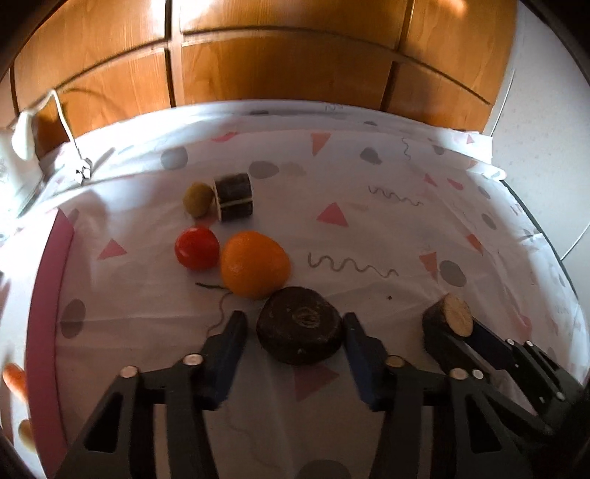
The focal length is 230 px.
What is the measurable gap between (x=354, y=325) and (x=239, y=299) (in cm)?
6.8

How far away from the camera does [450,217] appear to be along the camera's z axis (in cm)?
21.4

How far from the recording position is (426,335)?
12.1 centimetres

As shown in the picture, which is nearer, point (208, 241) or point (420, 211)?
point (208, 241)

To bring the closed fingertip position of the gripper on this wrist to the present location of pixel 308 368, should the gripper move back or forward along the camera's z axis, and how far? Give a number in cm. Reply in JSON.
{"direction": "back", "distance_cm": 1.9}

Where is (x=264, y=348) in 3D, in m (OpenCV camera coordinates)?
(-0.014, 0.046, 0.107)

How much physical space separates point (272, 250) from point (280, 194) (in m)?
0.089

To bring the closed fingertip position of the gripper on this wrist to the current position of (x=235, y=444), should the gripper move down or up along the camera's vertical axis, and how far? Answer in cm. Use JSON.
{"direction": "down", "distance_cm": 5.7}

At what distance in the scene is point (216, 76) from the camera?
0.258m

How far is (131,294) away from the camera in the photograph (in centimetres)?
12.0

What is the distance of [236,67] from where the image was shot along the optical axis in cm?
25.4

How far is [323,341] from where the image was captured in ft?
0.323

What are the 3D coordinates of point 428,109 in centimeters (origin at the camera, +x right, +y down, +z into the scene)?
(30.2, -32.8, 35.6)

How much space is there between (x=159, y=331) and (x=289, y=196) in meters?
0.149

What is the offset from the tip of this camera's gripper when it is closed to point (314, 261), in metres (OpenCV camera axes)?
(0.015, -0.032, 0.027)

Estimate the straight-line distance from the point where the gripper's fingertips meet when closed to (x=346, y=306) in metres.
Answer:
0.035

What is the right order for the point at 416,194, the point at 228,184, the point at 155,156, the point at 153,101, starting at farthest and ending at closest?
1. the point at 153,101
2. the point at 416,194
3. the point at 155,156
4. the point at 228,184

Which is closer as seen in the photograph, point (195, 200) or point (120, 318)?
point (120, 318)

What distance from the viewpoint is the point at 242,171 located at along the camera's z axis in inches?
8.28

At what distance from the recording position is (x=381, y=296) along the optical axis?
0.144 meters

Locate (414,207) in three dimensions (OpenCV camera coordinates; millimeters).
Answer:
(130, -53, 213)

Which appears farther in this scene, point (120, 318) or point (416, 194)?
point (416, 194)

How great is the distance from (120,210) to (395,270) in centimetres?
24.5

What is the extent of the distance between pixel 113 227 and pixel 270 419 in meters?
0.191

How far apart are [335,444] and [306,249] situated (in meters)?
0.128

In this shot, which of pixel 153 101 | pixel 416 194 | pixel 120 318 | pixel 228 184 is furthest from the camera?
pixel 153 101

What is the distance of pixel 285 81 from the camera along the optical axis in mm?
291
